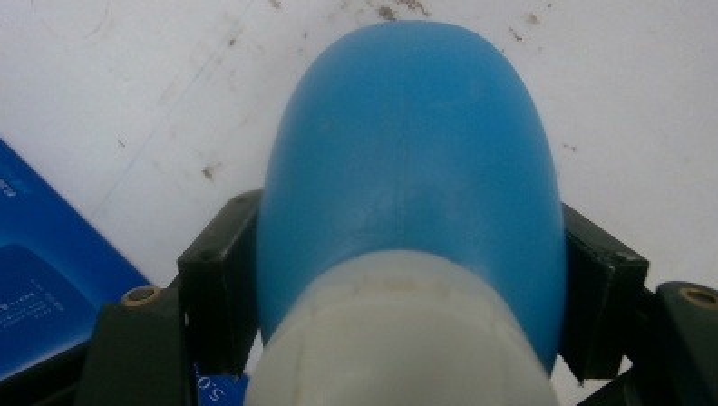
camera distance: the blue box at (31, 258) less than the blue bottle at (414, 167)? True or false? -> false
Taking 20 centimetres as the threshold, is the point at (323, 187) beyond it from the camera? True or false? -> false
Estimate depth: the point at (539, 296). (in cm) Tell me briefly. -> It's roughly 7.4 centimetres from the lens.
Camera-to-point at (702, 211) range, in cm? Tell me briefly. -> About 20.6 centimetres.
How far away from the viewer does the point at (272, 40) sit, in cm? Tell me briefly. -> I'd estimate 21.3 centimetres.
Need depth of the point at (301, 265) from the camera. (in cm) Tell me briefly. -> 7.3 centimetres from the camera.
What is the distance between the camera and the point at (48, 267), in cm? Tell me briefly. -> I'd estimate 20.7 centimetres.
